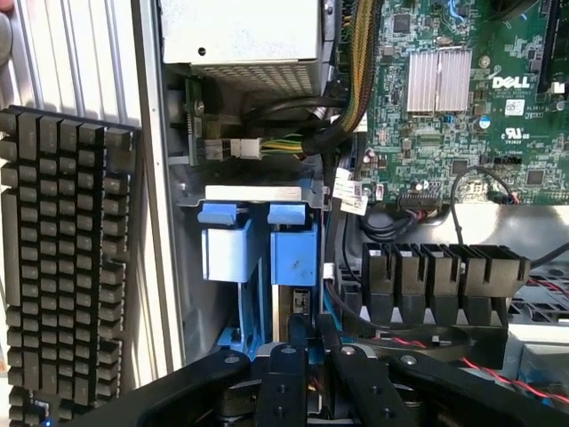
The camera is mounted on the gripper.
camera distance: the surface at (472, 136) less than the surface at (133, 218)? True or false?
true

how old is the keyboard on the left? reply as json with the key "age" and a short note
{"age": null, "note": "can't tell the keyboard's age from a photo"}

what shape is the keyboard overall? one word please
rectangular

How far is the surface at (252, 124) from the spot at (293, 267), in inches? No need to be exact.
approximately 4 inches

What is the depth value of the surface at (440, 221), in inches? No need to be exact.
approximately 12 inches

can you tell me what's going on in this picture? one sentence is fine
a black gripper is reaching into an open computer case with a green circuit board, blue plastic brackets and bundles of cables, and a dark keyboard lies off to the left.

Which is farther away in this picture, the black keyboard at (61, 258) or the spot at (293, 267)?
the black keyboard

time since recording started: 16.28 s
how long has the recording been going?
it's been going for 16.28 s.

